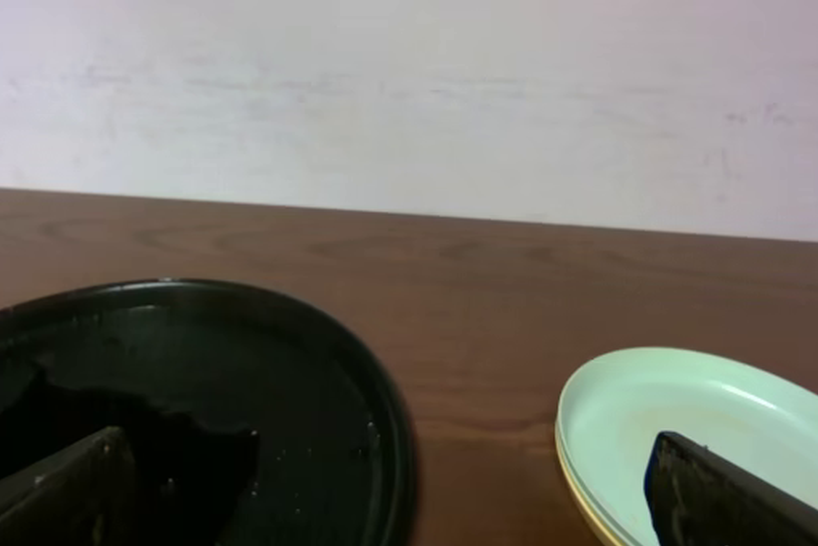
The separation between the fingertips and the plate at (x=647, y=391) measures 300 millimetres.
